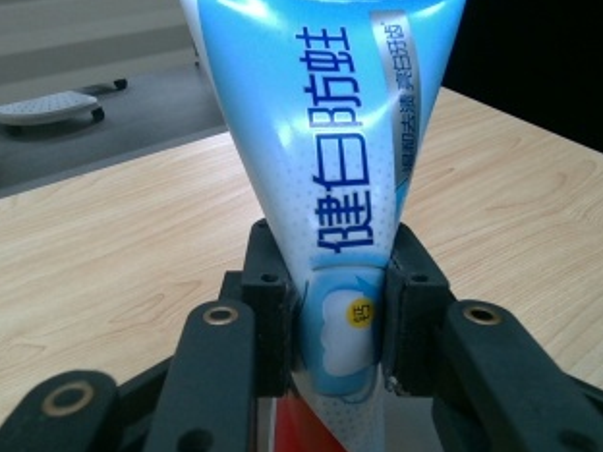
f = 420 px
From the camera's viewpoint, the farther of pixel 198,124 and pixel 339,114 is pixel 198,124.
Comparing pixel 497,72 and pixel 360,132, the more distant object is pixel 497,72.
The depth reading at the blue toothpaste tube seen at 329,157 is 83 mm.
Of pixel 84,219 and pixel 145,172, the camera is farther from pixel 145,172.
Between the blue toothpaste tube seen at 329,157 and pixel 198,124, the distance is 1872 mm.
